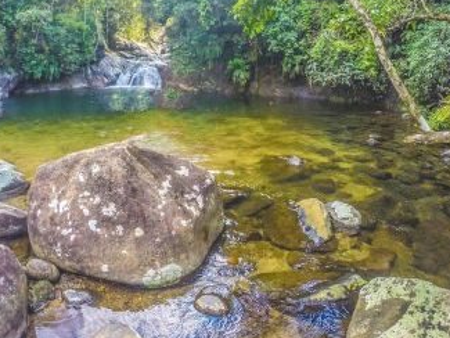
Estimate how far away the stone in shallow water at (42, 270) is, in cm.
392.7
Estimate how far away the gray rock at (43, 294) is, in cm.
367.9
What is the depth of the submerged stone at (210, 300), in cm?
360.4
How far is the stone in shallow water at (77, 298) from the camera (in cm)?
367.2
